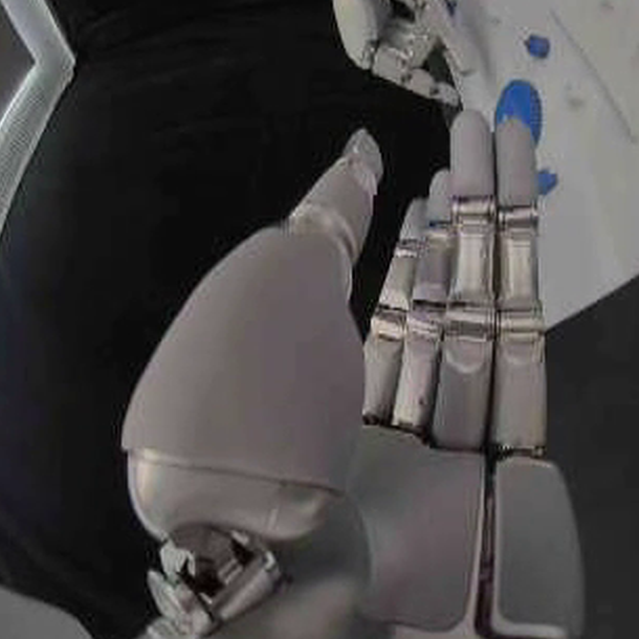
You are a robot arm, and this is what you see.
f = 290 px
Input: Measured from the camera, is the spot at column 204, row 38 farther than the spot at column 535, row 99? Write 1 for yes and 0 for no.
Output: 1
Input: Check which of the spot at column 589, row 214 and the disc at pixel column 520, row 105 is farther from the camera.
Output: The disc at pixel column 520, row 105 lies farther out.
Input: Could you figure out which of the spot at column 581, row 187 and the spot at column 227, row 122 is farther away?
Output: The spot at column 227, row 122, it's more distant.
